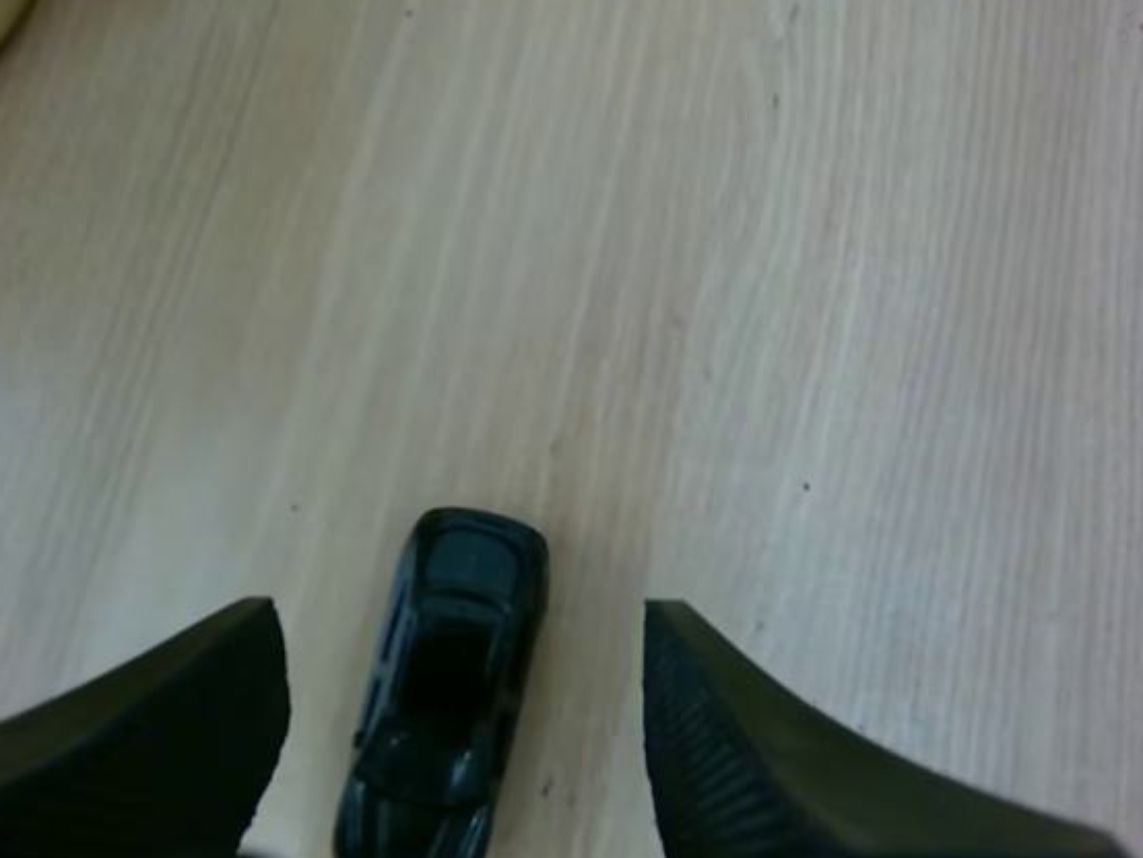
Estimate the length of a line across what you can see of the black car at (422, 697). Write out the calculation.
True size: about 2.6 cm
Edge pixels: (370, 685), (516, 720)
Size in pixels = sqrt((516 - 370)^2 + (720 - 685)^2) = 150 px
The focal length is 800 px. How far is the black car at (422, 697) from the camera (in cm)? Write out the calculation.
Depth = focal length * true size / size in pixels = 800 * 2.6 / 150 = 13.9 cm
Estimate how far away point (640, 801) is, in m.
0.155
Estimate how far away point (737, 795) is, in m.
0.080
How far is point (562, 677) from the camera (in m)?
0.158
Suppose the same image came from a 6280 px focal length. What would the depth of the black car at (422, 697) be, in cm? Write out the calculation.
Depth = focal length * true size / size in pixels = 6280 * 2.6 / 150 = 108.9 cm
